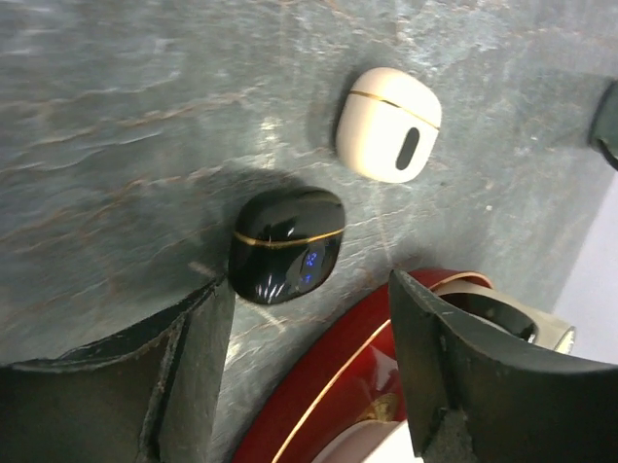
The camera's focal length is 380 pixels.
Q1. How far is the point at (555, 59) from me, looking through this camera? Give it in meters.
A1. 0.288 meters or so.

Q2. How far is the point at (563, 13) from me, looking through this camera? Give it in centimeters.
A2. Around 26.7 centimeters.

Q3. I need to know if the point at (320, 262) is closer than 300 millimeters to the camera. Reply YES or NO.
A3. YES

